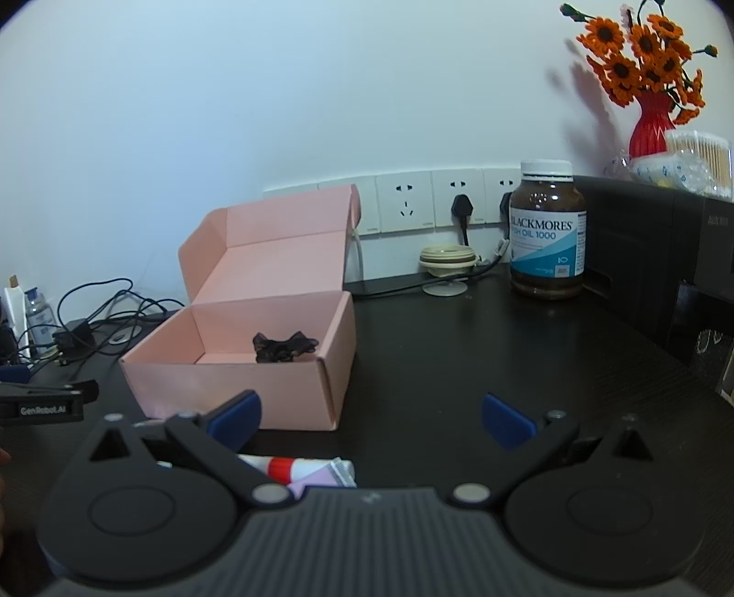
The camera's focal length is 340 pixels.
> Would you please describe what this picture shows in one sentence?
A two-jawed gripper with blue-tipped fingers faces a dark tabletop holding a pink box, a large supplement bottle, tangled cables and other small items, with power sockets on the pale wall and orange flowers in a red vase at the right.
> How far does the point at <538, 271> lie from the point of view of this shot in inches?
14 in
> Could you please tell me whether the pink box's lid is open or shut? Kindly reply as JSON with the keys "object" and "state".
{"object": "pink box lid", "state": "open"}
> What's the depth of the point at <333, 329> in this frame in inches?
9 in
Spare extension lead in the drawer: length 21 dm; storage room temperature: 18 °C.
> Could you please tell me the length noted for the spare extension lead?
The spare extension lead is noted as 21 dm long.
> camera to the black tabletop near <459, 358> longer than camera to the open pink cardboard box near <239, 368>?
yes
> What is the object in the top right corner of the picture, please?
Orange flowers in a red vase
